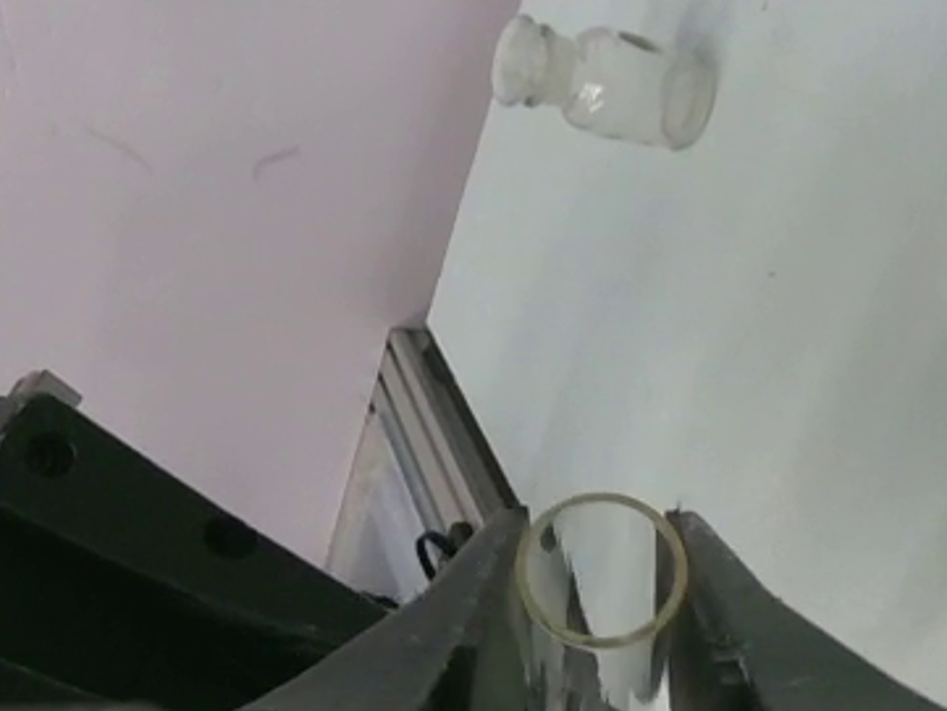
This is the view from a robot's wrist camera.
In the real world, how wide is the flask?
Roughly 43 millimeters.
Give me the depth of the flask.
Approximately 436 millimeters.
Whats the length of the flask
About 100 millimeters.
